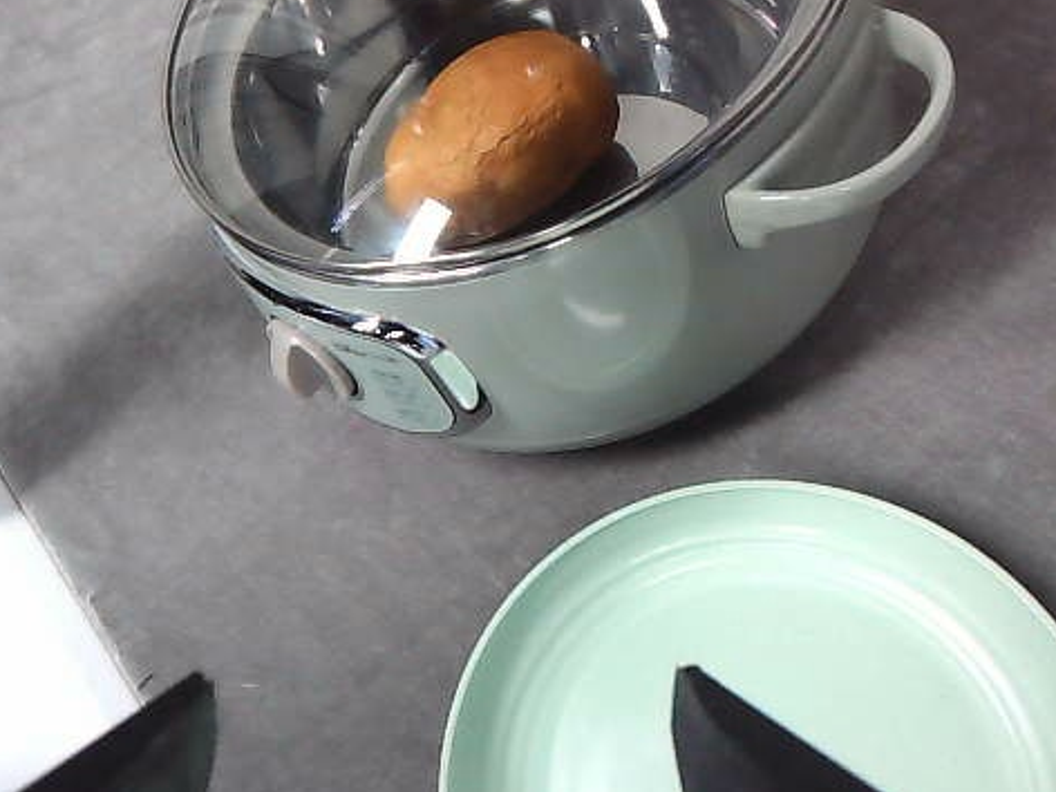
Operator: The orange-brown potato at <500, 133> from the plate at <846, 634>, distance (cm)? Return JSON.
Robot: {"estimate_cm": 20.7}
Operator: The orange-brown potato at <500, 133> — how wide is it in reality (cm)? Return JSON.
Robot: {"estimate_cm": 7.5}
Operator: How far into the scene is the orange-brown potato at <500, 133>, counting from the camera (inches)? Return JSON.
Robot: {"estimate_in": 14.1}
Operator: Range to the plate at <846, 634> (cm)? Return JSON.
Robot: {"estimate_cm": 33.2}
